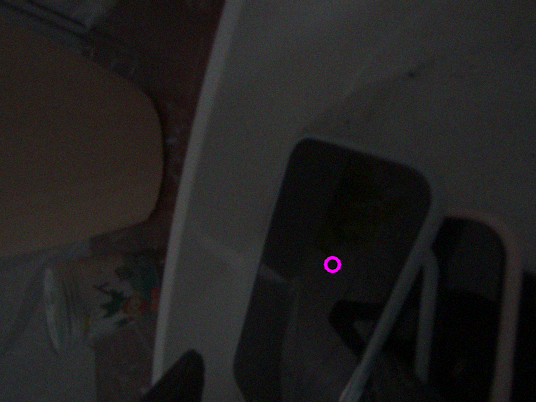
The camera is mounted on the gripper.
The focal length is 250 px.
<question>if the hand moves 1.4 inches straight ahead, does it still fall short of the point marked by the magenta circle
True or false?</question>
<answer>false</answer>
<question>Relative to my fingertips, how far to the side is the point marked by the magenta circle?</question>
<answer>right: 0.7 inches</answer>
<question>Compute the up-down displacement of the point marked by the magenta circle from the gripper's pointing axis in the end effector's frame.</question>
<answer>up: 1.0 inches</answer>
